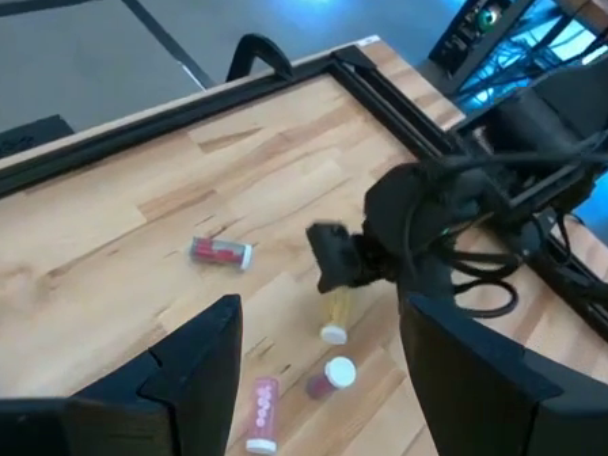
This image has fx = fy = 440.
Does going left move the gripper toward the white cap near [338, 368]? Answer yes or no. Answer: No
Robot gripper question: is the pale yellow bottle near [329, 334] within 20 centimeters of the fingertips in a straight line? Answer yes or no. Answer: No
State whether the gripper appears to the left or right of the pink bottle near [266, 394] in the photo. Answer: right
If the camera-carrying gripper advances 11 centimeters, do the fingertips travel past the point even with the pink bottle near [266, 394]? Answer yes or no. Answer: No
